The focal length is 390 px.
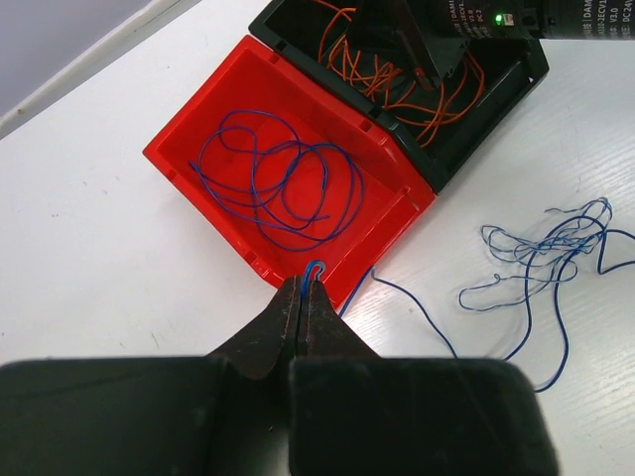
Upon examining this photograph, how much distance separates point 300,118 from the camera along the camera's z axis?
33.4 centimetres

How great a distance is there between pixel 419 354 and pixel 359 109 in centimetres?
17.8

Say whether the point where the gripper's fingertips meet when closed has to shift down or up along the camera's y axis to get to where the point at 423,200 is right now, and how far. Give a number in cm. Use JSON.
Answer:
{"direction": "up", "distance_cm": 4.6}

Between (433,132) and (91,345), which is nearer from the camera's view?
(433,132)

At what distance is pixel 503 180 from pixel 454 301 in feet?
0.324

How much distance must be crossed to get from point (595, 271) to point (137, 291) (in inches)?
14.76

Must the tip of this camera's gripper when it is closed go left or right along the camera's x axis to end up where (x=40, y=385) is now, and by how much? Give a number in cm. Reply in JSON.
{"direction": "left", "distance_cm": 1.8}

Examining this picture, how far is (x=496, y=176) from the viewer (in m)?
0.294

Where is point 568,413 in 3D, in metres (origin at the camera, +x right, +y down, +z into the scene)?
(0.164, 0.112, 0.255)

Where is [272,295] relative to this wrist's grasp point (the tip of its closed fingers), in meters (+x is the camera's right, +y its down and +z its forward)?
(-0.034, 0.027, 0.176)

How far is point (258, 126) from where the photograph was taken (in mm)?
341

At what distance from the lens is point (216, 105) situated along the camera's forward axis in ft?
0.974

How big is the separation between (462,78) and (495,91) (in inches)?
1.98

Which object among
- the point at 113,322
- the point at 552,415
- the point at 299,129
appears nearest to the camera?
the point at 552,415

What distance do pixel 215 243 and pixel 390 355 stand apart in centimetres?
17.9

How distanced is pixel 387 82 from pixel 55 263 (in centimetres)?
36.9

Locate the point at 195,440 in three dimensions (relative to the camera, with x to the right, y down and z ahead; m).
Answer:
(-0.011, 0.017, 0.033)

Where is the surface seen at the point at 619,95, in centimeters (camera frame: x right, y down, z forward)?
(21.9, -10.8, 28.1)

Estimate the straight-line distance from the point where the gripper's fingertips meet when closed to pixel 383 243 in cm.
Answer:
13.6

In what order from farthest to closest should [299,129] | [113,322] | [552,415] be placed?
1. [113,322]
2. [299,129]
3. [552,415]

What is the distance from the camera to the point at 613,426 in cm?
24.7

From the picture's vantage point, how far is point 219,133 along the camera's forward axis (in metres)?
0.316

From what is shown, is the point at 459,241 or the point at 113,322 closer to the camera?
the point at 459,241

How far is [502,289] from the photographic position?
279mm

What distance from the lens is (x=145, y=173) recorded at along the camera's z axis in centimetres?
38.5

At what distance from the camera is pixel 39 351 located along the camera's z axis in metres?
0.379

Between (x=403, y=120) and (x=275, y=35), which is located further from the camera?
(x=403, y=120)
